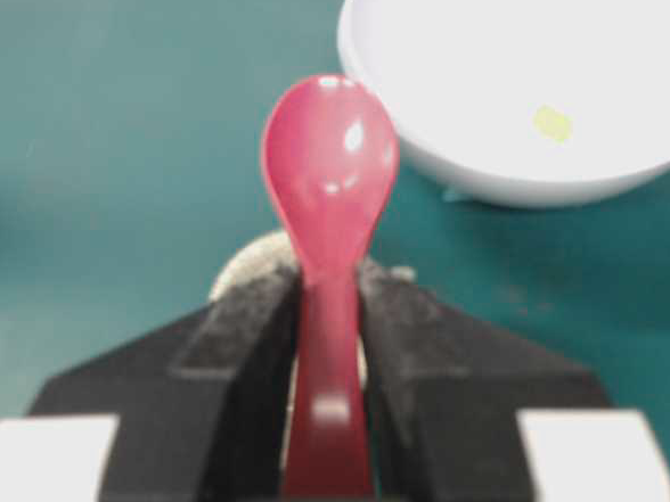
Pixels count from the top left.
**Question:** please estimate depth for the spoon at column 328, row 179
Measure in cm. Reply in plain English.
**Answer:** Measured from the camera, the spoon at column 328, row 179 is 20 cm away.

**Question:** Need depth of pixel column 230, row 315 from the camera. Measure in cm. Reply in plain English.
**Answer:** Pixel column 230, row 315 is at a depth of 11 cm.

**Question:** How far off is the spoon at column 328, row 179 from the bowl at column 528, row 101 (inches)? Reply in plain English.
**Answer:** Going straight from the bowl at column 528, row 101 to the spoon at column 328, row 179 covers 7 in.

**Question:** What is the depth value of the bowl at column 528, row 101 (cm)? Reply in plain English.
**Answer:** The distance between the lens and the bowl at column 528, row 101 is 34 cm.

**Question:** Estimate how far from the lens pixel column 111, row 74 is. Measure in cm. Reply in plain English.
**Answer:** The depth of pixel column 111, row 74 is 38 cm.

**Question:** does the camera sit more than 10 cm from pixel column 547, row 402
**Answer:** No

